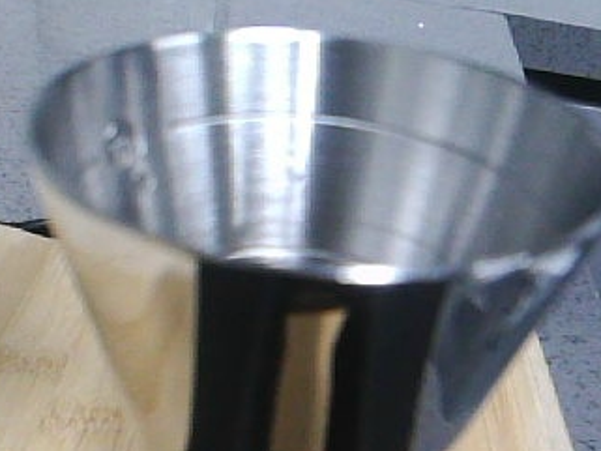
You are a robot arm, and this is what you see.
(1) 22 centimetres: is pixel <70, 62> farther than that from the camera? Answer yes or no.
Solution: Yes
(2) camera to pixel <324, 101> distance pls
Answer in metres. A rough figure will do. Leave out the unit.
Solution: 0.13
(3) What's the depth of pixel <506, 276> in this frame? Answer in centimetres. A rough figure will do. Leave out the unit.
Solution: 7
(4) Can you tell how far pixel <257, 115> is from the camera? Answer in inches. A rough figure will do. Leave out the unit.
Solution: 5
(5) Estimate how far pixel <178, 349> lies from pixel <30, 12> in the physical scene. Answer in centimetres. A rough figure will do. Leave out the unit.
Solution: 54
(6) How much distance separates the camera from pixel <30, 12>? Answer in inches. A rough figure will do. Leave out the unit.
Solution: 22
